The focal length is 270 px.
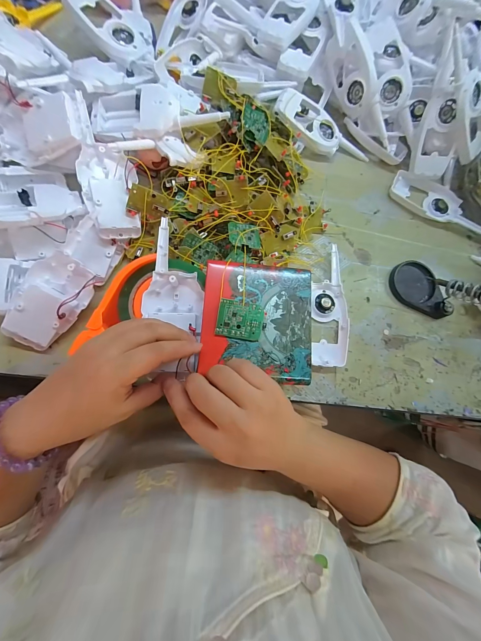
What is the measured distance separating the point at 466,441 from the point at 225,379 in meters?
1.088

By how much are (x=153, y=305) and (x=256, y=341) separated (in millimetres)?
116

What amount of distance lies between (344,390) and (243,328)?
18.6 centimetres

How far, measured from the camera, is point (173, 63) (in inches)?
14.59

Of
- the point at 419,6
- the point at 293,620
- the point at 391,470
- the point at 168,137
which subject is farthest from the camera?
the point at 419,6

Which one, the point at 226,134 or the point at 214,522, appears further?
the point at 226,134

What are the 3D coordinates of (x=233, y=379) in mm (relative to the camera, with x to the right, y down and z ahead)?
(-5, 45, 209)

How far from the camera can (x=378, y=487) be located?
10.24 inches

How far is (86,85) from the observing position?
0.317 meters

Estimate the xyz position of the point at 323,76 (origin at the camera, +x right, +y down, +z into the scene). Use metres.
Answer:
(0.131, -0.385, 0.430)

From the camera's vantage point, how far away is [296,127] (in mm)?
387

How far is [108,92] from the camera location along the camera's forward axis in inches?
12.93

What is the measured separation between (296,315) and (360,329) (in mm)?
153

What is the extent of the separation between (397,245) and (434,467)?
3.123ft

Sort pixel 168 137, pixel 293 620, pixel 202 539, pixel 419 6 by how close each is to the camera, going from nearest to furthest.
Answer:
pixel 293 620 → pixel 202 539 → pixel 168 137 → pixel 419 6

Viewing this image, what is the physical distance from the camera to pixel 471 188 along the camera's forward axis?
41.3cm

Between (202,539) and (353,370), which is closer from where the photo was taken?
(202,539)

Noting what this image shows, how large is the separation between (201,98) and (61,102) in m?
0.164

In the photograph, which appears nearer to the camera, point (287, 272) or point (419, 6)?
point (287, 272)

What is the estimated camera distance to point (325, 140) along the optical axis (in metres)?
0.409

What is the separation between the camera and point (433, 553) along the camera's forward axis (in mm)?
231

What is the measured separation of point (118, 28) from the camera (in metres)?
0.357

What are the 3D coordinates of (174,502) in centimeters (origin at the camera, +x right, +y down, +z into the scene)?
(-5.9, 16.2, 24.3)
